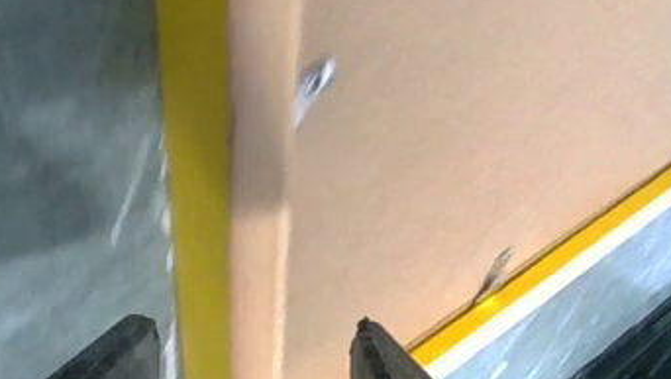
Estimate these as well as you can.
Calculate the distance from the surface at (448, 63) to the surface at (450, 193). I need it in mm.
~45 mm
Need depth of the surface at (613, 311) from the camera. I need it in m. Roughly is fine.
About 0.46 m from the camera.
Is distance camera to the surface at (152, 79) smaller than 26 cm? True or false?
True
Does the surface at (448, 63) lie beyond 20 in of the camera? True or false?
False
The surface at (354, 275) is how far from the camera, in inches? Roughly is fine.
Roughly 9 in from the viewpoint.
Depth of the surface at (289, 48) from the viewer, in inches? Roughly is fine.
6 in.
